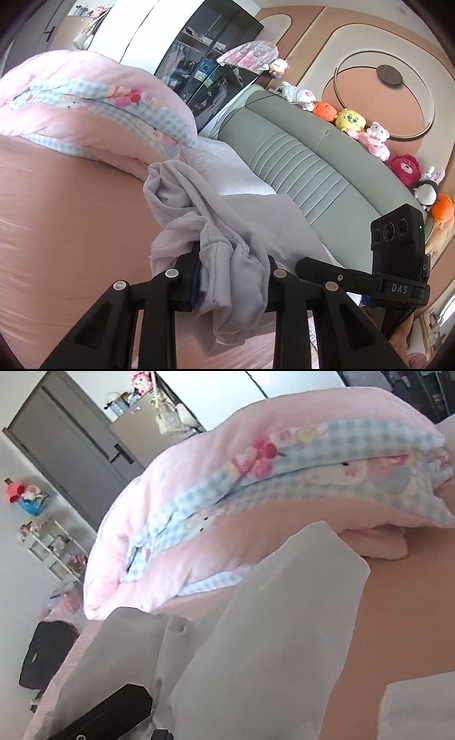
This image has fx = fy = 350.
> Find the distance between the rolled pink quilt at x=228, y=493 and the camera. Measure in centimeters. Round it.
I'd estimate 73 cm.
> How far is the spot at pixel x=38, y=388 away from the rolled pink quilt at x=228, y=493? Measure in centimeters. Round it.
I get 259 cm.
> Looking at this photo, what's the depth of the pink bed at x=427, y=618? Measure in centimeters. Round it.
The pink bed at x=427, y=618 sits about 43 cm away.
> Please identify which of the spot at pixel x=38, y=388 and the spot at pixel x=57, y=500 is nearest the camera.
Looks like the spot at pixel x=38, y=388.
